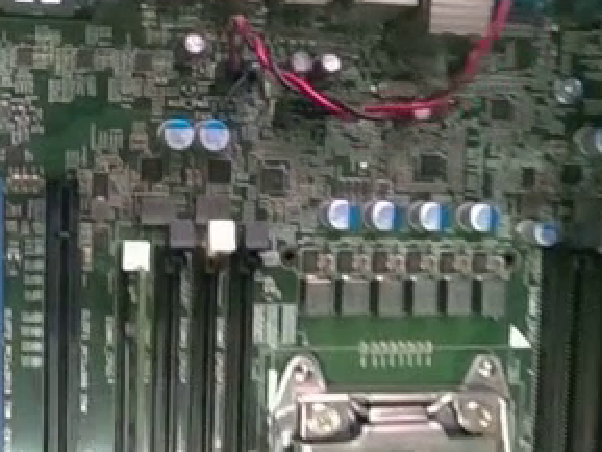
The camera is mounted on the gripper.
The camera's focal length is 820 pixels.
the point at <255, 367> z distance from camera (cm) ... 23.0
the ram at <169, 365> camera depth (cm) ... 22.2
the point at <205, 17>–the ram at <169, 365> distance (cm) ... 9.5
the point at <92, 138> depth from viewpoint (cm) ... 21.5
